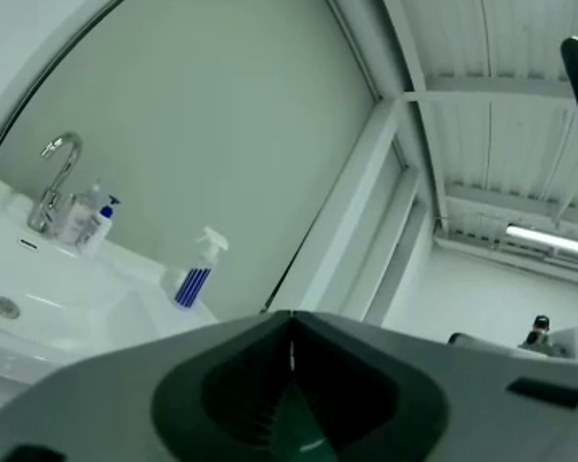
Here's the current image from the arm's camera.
The point at (382, 234) or the point at (198, 214): which one is farther away from the camera? Answer in a sentence.
Measured from the camera, the farther of the point at (382, 234) and the point at (198, 214) is the point at (382, 234).
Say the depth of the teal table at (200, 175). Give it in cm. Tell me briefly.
I don't see a teal table.
